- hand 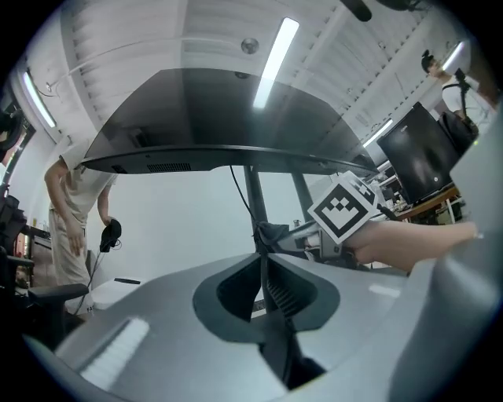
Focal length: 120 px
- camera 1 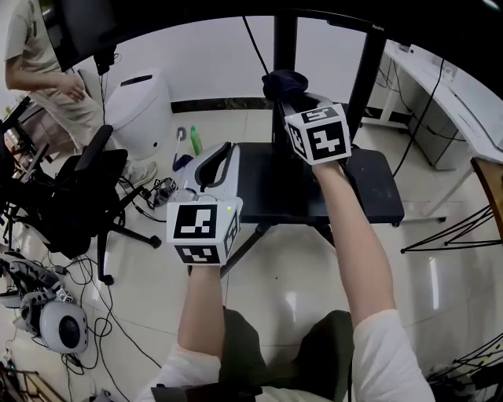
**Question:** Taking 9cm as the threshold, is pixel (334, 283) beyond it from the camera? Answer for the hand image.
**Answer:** no

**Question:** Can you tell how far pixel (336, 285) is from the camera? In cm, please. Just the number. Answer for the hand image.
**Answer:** 4.7

